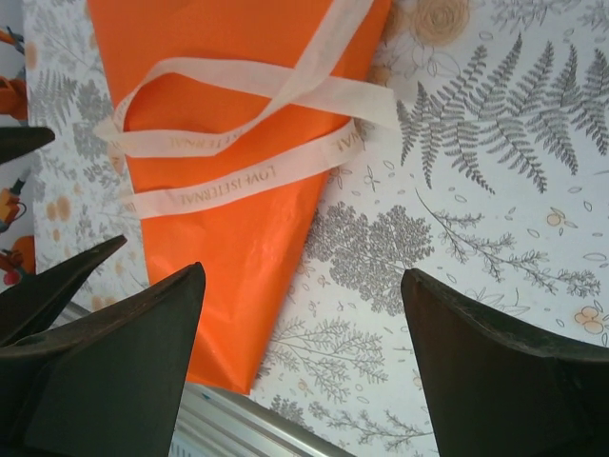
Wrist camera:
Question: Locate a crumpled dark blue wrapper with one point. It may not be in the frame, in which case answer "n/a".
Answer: n/a

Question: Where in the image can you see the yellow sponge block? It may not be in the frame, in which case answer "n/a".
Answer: n/a

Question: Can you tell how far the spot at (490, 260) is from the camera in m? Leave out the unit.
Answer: 0.262

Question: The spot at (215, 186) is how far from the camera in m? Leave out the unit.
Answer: 0.335

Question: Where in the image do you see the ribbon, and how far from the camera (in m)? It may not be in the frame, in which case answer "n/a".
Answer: (243, 180), 0.319 m

